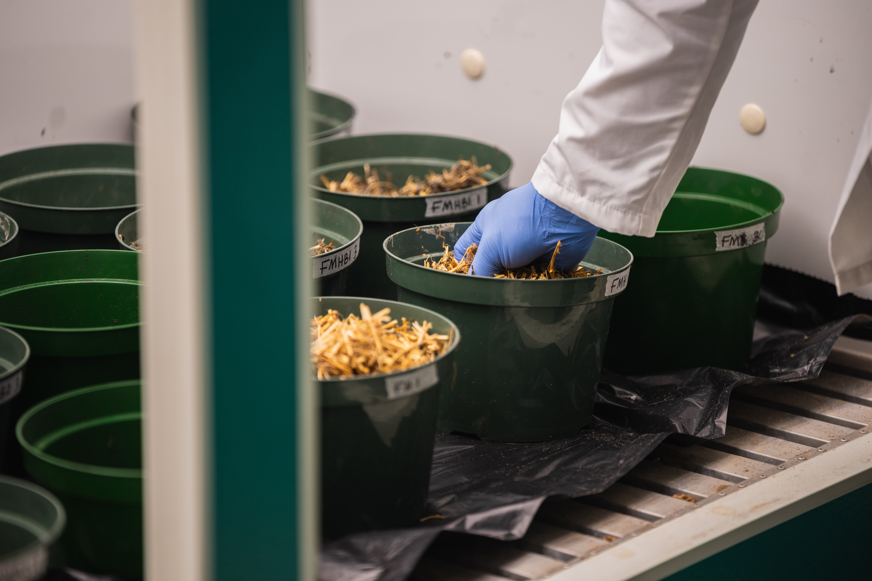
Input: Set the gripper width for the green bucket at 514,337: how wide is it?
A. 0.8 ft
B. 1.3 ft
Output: A
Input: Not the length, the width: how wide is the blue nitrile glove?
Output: 0.3 ft
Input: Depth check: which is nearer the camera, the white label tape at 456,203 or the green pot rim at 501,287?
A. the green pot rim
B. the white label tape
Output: A
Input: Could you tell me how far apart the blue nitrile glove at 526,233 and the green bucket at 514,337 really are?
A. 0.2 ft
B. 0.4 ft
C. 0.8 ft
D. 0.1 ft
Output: B
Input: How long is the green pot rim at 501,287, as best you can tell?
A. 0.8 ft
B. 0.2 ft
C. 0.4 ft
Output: A
